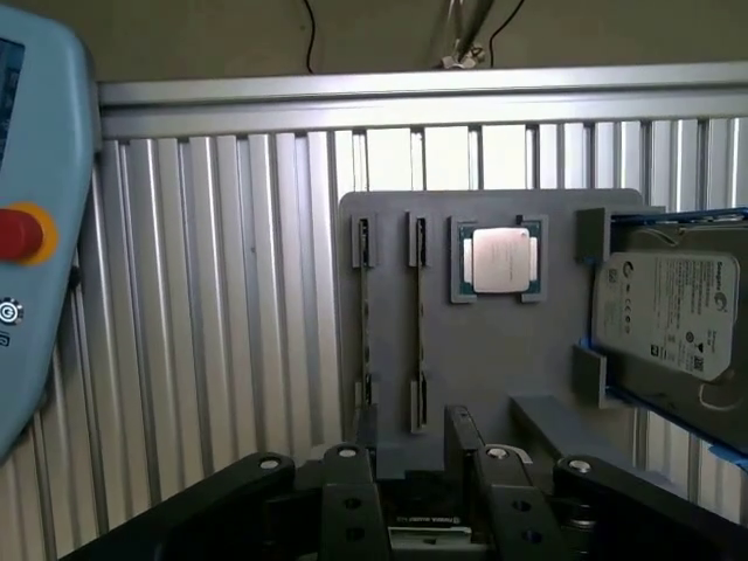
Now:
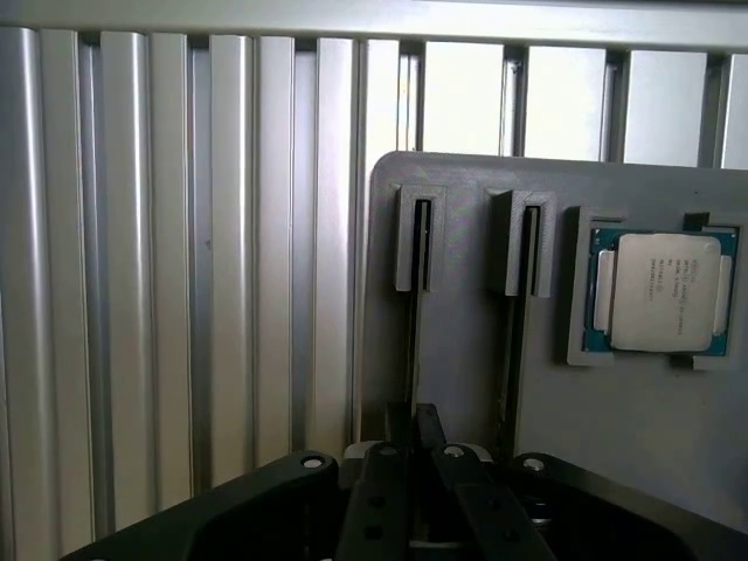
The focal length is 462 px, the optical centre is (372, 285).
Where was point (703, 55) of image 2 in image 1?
[522, 126]
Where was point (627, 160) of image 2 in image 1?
[484, 187]
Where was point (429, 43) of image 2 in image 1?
[368, 130]
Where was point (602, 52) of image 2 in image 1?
[466, 127]
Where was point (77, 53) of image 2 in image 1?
[177, 151]
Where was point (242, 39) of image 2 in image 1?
[265, 135]
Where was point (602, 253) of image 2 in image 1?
[465, 240]
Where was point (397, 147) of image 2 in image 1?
[354, 189]
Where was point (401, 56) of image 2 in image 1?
[354, 138]
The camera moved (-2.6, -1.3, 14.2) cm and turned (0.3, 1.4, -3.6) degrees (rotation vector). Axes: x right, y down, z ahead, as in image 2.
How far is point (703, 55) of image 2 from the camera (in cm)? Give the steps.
Match in image 1: (522, 126)
Lens distortion: small
Corrected for the turn = (522, 126) rotated by (-0.3, -1.4, 3.6) degrees = (519, 139)
Parallax in x = 519 - 703 = -184 px
Pixels from centre = 519 - 372 = 147 px
Depth = (focal length * move right - pixels from centre * move ahead) / parallax = (462 * (-2.6) - 147 * 14.2) / (-184) = (-1201.2 - 2087.4) / (-184) = -3288.6 / (-184) = 17.9 cm
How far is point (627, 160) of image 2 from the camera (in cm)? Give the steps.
Match in image 1: (484, 187)
Lens distortion: small
Corrected for the turn = (484, 187) rotated by (-0.3, -1.4, 3.6) degrees = (478, 197)
Parallax in x = 478 - 627 = -149 px
Pixels from centre = 478 - 372 = 106 px
Depth = (focal length * move right - pixels from centre * move ahead) / parallax = (462 * (-2.6) - 106 * 14.2) / (-149) = (-1201.2 - 1505.2) / (-149) = -2706.4 / (-149) = 18.2 cm
